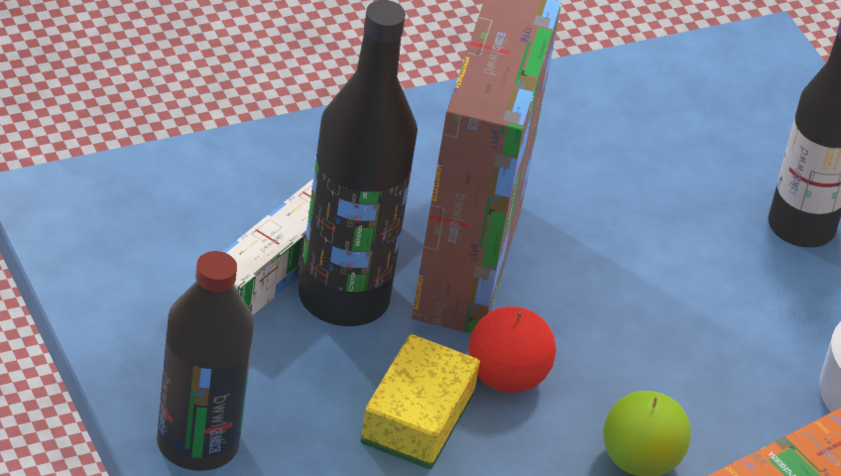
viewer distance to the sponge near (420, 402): 2.5 m
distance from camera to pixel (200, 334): 2.4 m
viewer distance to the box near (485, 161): 2.5 m
